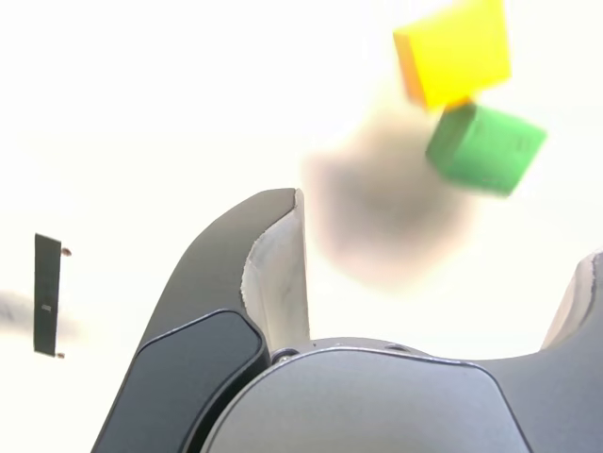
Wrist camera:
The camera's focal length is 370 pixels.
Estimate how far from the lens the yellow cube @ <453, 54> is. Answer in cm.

16.5

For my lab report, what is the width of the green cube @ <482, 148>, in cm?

5.1

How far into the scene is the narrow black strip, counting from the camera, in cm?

28.6

